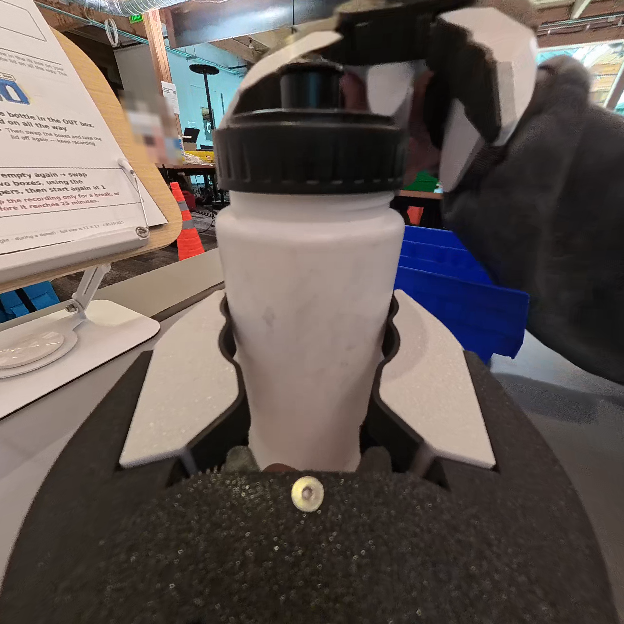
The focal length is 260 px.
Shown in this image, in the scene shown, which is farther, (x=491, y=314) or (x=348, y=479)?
(x=491, y=314)

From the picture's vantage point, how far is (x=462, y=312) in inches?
10.72

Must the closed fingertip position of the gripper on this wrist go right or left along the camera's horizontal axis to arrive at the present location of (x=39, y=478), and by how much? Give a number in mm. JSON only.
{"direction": "left", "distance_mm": 193}

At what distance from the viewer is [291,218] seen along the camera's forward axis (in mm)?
75

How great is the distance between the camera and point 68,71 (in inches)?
10.43

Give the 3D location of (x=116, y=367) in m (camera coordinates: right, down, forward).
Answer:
(-0.214, 0.060, 0.285)

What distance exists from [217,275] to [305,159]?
0.476 m

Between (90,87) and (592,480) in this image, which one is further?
(90,87)

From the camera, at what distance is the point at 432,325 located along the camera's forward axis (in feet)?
0.325

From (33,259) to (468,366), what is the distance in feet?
0.945

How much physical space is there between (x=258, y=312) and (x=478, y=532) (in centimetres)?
7.6

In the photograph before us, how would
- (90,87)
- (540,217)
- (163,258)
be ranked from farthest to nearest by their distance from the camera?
(163,258), (90,87), (540,217)

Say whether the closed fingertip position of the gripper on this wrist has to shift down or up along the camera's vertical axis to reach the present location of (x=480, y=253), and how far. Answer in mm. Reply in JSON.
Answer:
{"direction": "up", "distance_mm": 41}

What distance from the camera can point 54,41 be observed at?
0.261m

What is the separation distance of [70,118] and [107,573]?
377 millimetres

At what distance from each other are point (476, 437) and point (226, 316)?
3.70 inches

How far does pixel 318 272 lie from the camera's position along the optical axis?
7.9cm

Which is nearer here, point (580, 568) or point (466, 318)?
point (580, 568)

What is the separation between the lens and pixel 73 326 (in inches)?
13.24

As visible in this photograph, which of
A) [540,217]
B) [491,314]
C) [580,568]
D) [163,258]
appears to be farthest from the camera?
[163,258]

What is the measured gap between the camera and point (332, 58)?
0.427ft

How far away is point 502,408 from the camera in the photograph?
0.069 meters

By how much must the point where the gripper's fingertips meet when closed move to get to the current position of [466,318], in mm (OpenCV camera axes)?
(162, 16, 130)

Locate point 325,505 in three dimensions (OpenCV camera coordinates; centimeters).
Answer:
(0.2, 3.5, 4.8)

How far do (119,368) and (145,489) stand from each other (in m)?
0.291

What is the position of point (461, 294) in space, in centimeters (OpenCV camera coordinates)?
(15.0, -1.8, 26.2)

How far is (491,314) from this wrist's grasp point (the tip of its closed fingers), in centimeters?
21.2
